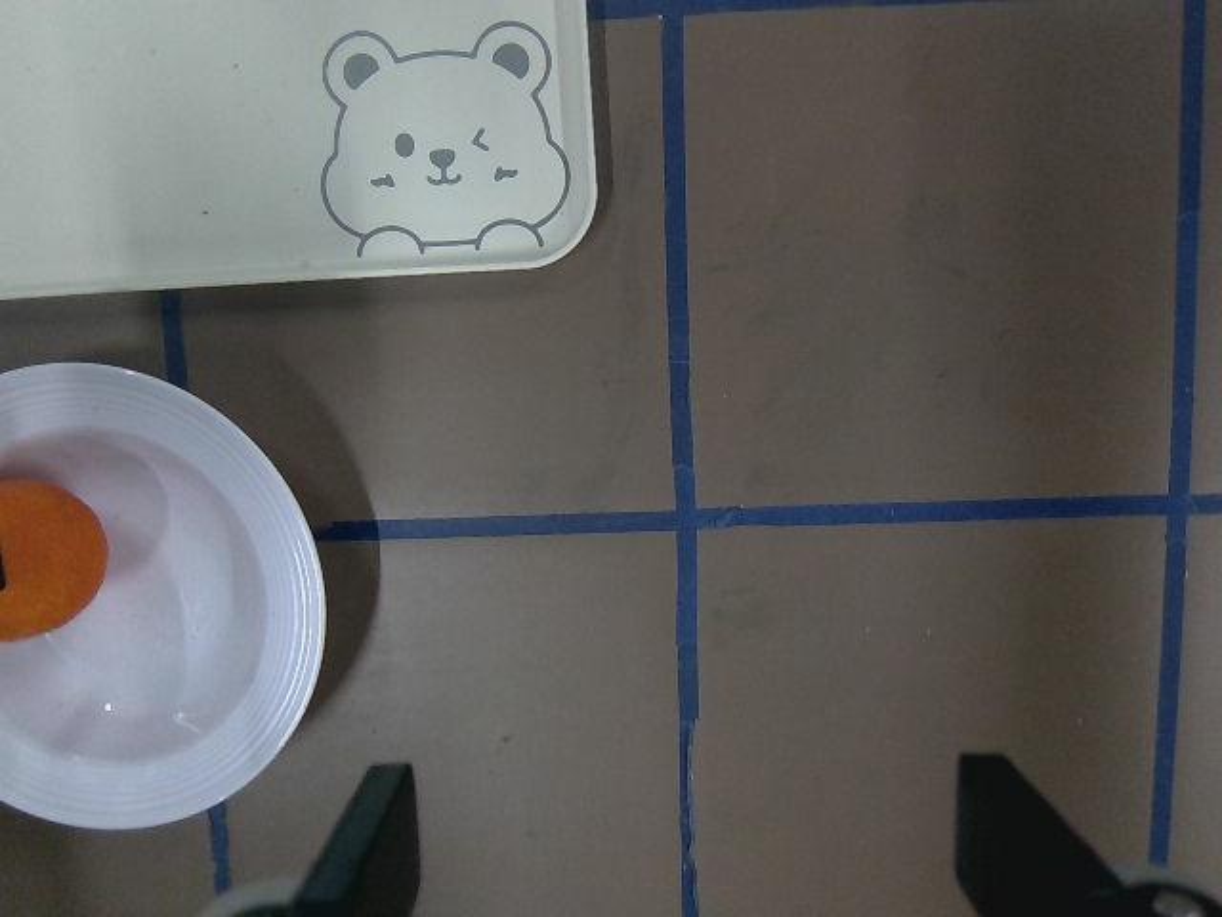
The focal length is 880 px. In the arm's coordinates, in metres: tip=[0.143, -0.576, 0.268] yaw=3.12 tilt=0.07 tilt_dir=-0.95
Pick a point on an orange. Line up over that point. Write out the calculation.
Orange: at (52, 539)
Spot straight below the gripper: (664, 556)
Error right in the picture ≈ -0.261 m
Error up in the picture ≈ 0.018 m
Picture right, in the arm's axes = (cos(yaw), sin(yaw)) = (cos(3.12), sin(3.12)) = (-1.000, 0.022)
Picture up, in the arm's axes = (-sin(yaw), cos(yaw)) = (-0.022, -1.000)
Move = error right × picture right + error up × picture up = -0.261 × (-1.000, 0.022) + 0.018 × (-0.022, -1.000) = (0.261, -0.024) m
Target = tip + move = (0.143, -0.576) + (0.261, -0.024) = (0.404, -0.600) m
Length of the move = √(0.261² + (-0.024)²) = 0.262 m
Lined up already (within 0.02 m)? 0.262 ≥ 0.02, so no
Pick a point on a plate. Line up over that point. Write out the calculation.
Plate: at (142, 711)
Spot straight below the gripper: (664, 556)
Error right in the picture ≈ -0.258 m
Error up in the picture ≈ -0.075 m
Picture right, in the arm's axes = (cos(yaw), sin(yaw)) = (cos(3.12), sin(3.12)) = (-1.000, 0.022)
Picture up, in the arm's axes = (-sin(yaw), cos(yaw)) = (-0.022, -1.000)
Move = error right × picture right + error up × picture up = -0.258 × (-1.000, 0.022) + (-0.075) × (-0.022, -1.000) = (0.260, 0.069) m
Target = tip + move = (0.143, -0.576) + (0.260, 0.069) = (0.403, -0.507) m
Length of the move = √(0.260² + 0.069²) = 0.269 m
Lined up already (within 0.02 m)? 0.269 ≥ 0.02, so no
